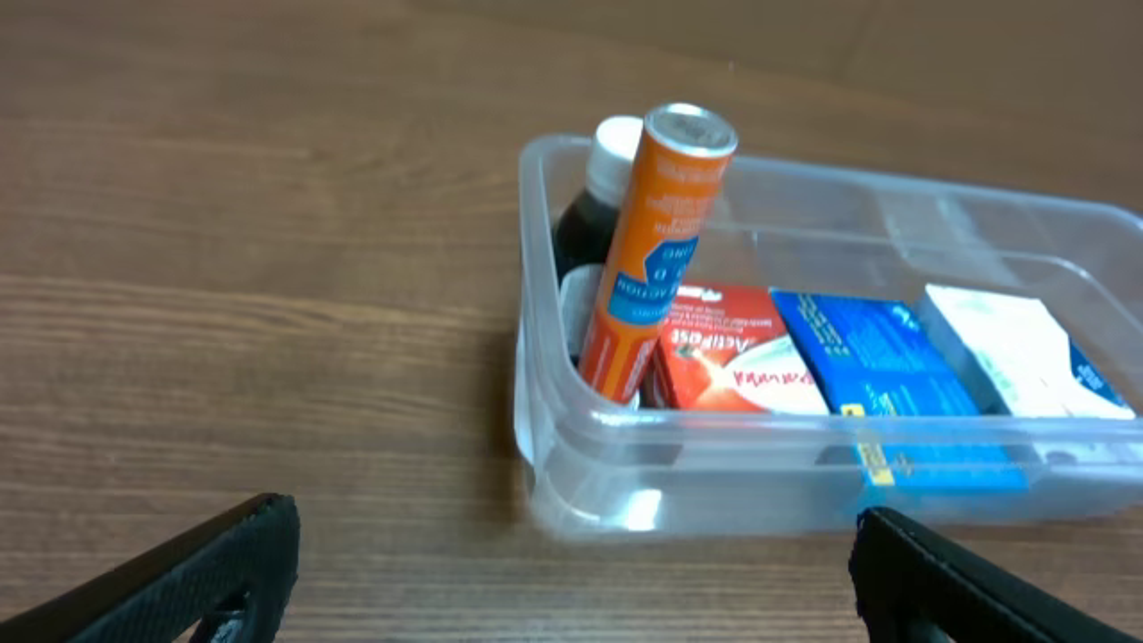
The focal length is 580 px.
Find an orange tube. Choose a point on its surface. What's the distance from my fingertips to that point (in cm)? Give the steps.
Where the fingertips would meet: pixel (568, 528), depth: about 9.5 cm
Orange tube: pixel (652, 250), depth: about 18.3 cm
Forward = object depth - fingertip depth = 18.3 - 9.5 = 8.8 cm
Right of the fingertips: about 2.6 cm
Down from the fingertips: about -5.6 cm
Distance = sqrt(forward^2 + right^2 + down^2) = sqrt(8.8^2 + 2.6^2 + (-5.6)^2) = 10.7 cm
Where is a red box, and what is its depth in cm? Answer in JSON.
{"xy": [733, 365], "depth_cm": 25.4}
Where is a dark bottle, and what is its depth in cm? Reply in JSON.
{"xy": [599, 197], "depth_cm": 21.0}
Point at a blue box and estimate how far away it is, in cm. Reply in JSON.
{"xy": [874, 365], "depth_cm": 26.9}
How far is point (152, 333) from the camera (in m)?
0.245
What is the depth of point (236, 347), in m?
0.249
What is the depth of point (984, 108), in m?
0.640
